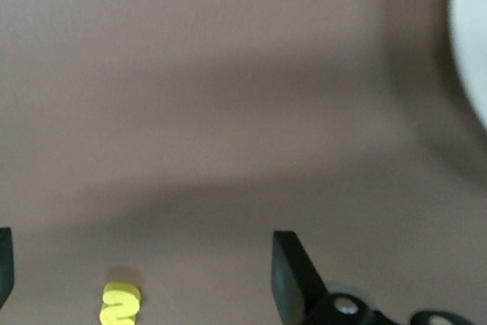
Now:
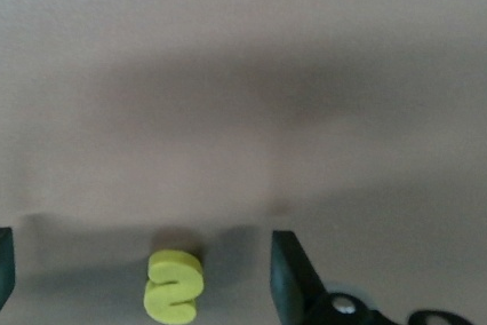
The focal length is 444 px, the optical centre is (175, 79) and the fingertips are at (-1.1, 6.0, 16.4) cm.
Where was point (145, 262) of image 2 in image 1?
[101, 289]
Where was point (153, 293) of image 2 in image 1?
[106, 311]
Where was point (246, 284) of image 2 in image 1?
[170, 307]
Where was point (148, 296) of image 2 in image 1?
[102, 313]
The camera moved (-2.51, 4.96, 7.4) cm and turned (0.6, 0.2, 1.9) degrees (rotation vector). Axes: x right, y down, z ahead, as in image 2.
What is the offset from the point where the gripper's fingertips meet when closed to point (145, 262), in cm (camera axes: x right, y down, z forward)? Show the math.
Match in image 1: (101, 289)
Lens distortion: small
Corrected for the turn = (101, 289) rotated by (-0.6, -0.2, -1.9) degrees = (106, 297)
Disparity in x = 106 - 145 = -39 px
Pixels from centre = 106 - 175 = -69 px
Depth = (focal length * move right - pixels from centre * move ahead) / disparity = (444 * (-2.51) - (-69) * 7.4) / (-39) = (-1114.44 - (-510.6)) / (-39) = -603.84 / (-39) = 15.5 cm
Right of the camera = (x - centre x) * depth / focal length = (145 - 175) * 15.5 / 444 = -1.0 cm
Down from the camera = (y - centre y) * depth / focal length = (262 - 79) * 15.5 / 444 = 6.4 cm
From the fingertips = (right, down, depth) - fingertips = (-1.0, 6.4, 15.5) - (-1.1, 6.0, 16.4) = (0.1, 0.4, -0.9) cm
Between the fingers? yes
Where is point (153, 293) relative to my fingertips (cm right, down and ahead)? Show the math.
Match in image 1: (106, 311)
Lens distortion: small
Corrected for the turn = (106, 311) rotated by (-0.6, -0.2, -1.9) degrees = (112, 319)
Disparity in x = 112 - 153 = -41 px
Pixels from centre = 112 - 175 = -63 px
Depth = (focal length * move right - pixels from centre * move ahead) / disparity = (444 * (-2.51) - (-63) * 7.4) / (-41) = (-1114.44 - (-466.2)) / (-41) = -648.24 / (-41) = 15.8 cm
Right of the camera = (x - centre x) * depth / focal length = (153 - 175) * 15.8 / 444 = -0.8 cm
Down from the camera = (y - centre y) * depth / focal length = (293 - 79) * 15.8 / 444 = 7.6 cm
From the fingertips = (right, down, depth) - fingertips = (-0.8, 7.6, 15.8) - (-1.1, 6.0, 16.4) = (0.3, 1.6, -0.6) cm
Between the fingers? maybe
